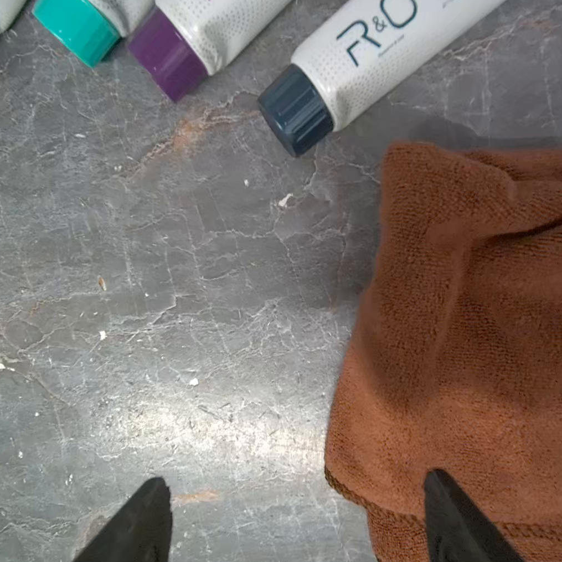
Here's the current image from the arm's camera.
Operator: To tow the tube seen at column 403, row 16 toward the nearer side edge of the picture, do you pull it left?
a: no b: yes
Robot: a
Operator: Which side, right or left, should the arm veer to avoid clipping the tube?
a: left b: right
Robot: a
